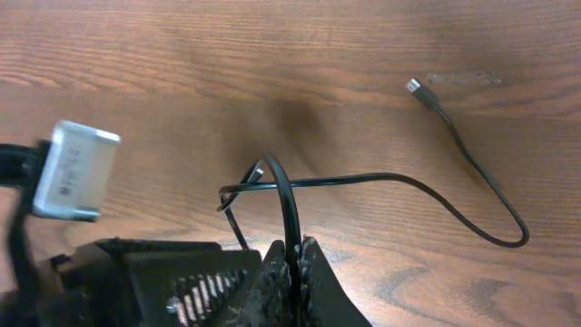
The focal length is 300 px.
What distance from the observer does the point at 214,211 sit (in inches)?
14.87

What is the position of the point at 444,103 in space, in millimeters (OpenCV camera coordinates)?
(187, -70, 349)

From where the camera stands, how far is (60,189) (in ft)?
0.403

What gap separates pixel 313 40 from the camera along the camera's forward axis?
1.308 feet

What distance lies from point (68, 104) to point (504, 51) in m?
0.615

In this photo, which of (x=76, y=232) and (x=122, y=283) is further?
(x=76, y=232)

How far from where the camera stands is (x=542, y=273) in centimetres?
29.7

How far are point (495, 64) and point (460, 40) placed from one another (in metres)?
0.049

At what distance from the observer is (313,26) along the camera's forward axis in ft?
1.321

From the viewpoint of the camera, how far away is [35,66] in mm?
489

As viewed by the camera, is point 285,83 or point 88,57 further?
point 88,57

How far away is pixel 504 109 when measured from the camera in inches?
13.17

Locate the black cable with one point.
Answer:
(472, 159)

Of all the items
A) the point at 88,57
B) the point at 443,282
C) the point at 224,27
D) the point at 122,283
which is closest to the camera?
the point at 122,283

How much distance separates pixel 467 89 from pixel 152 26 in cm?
45.5

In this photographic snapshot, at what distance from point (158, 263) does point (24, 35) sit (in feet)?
2.023

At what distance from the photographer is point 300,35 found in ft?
1.326

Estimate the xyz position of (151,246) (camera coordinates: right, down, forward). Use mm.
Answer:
(-88, 55, 189)
